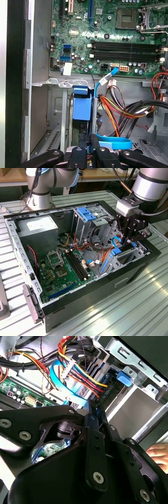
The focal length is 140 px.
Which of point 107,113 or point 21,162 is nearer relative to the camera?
point 21,162

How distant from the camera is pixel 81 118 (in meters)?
0.167

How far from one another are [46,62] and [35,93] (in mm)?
83

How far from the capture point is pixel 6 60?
14.8 centimetres

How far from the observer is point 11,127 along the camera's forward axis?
0.153m

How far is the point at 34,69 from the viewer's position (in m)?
0.233

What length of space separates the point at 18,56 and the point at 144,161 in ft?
0.493

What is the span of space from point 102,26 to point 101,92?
142 millimetres

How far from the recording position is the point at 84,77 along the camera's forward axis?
311mm

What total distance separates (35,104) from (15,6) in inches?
6.00

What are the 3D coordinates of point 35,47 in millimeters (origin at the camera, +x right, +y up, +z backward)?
(-81, 61, -230)

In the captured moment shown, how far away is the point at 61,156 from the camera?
3.91 inches

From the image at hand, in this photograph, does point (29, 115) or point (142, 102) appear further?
point (142, 102)

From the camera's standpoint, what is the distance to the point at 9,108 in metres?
0.151

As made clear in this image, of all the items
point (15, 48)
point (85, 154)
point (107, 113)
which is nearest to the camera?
point (85, 154)

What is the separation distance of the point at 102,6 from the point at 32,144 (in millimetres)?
299

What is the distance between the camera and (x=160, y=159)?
257mm

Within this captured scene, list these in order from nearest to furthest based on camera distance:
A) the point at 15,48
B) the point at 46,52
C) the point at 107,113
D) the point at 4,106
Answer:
1. the point at 15,48
2. the point at 107,113
3. the point at 46,52
4. the point at 4,106

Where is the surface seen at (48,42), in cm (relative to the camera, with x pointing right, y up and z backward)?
(-7.5, 8.7, -29.1)

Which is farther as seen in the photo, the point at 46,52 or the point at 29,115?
the point at 46,52

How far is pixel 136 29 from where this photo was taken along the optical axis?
0.962 feet

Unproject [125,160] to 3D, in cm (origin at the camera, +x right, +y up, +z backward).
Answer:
(3.1, -5.7, -10.3)

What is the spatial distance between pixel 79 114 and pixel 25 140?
0.071 m
